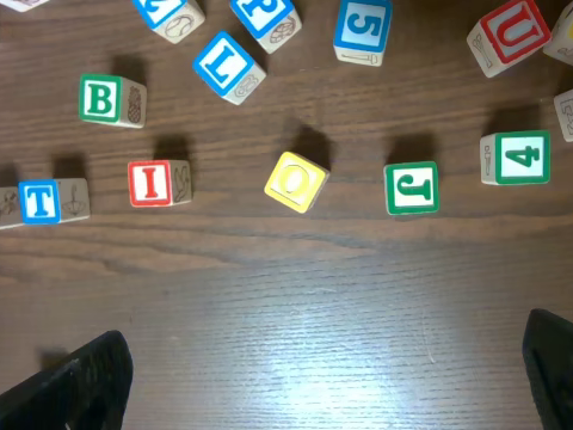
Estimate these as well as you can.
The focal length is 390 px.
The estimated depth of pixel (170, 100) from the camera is 0.283 metres.
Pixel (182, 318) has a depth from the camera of 0.301 metres.
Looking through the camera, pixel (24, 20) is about 0.300 metres away.
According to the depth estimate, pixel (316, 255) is 0.273 metres from the camera.
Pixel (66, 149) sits 0.305 metres from the camera.
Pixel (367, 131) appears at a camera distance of 0.257 metres.
